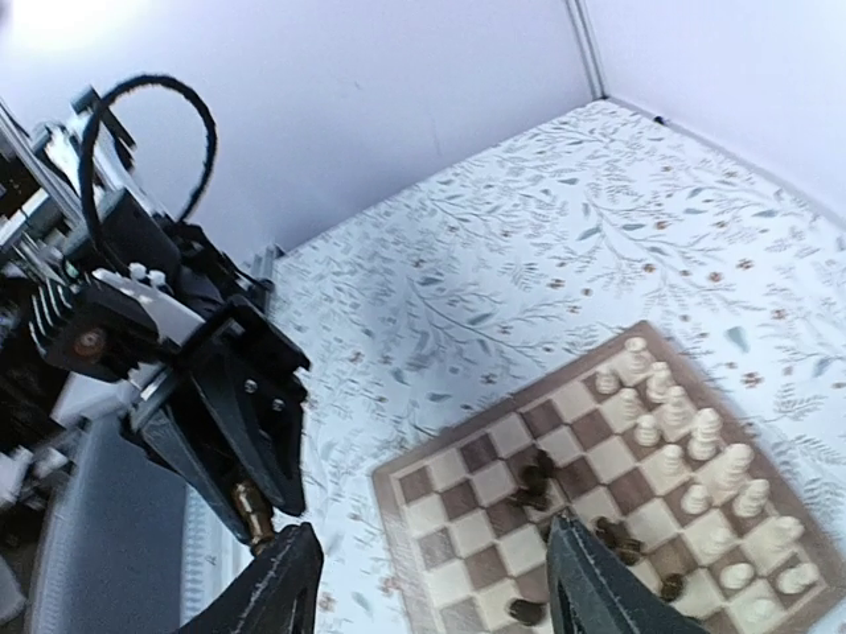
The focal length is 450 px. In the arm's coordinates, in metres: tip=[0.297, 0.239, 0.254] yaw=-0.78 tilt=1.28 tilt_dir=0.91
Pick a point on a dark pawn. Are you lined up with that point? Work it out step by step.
Dark pawn: at (526, 613)
Where the gripper would land if it went straight down: (569, 627)
Offset right in the picture: about -0.023 m
Offset up in the picture: about 0.011 m
Picture right, in the arm's axes = (cos(yaw), sin(yaw)) = (cos(-0.78), sin(-0.78)) = (0.711, -0.703)
Picture up, in the arm's axes = (-sin(yaw), cos(yaw)) = (0.703, 0.711)
Move = offset right * picture right + offset up * picture up = -0.023 * (0.711, -0.703) + 0.011 * (0.703, 0.711) = (-0.009, 0.024) m
New position = tip + move = (0.297, 0.239) + (-0.009, 0.024) = (0.288, 0.263) m
Length of the move = sqrt((-0.009)^2 + 0.024^2) = 0.026 m
Lined up (within 0.02 m)? 0.026 >= 0.02, so no
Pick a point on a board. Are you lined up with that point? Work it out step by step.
Board: at (468, 551)
Where the gripper would land if it went straight down: (569, 627)
Offset right in the picture: about -0.062 m
Offset up in the picture: about 0.067 m
Picture right, in the arm's axes = (cos(yaw), sin(yaw)) = (cos(-0.78), sin(-0.78)) = (0.711, -0.703)
Picture up, in the arm's axes = (-sin(yaw), cos(yaw)) = (0.703, 0.711)
Move = offset right * picture right + offset up * picture up = -0.062 * (0.711, -0.703) + 0.067 * (0.703, 0.711) = (0.003, 0.091) m
New position = tip + move = (0.297, 0.239) + (0.003, 0.091) = (0.300, 0.330) m
Length of the move = sqrt(0.003^2 + 0.091^2) = 0.091 m
Lined up (within 0.02 m)? 0.091 >= 0.02, so no
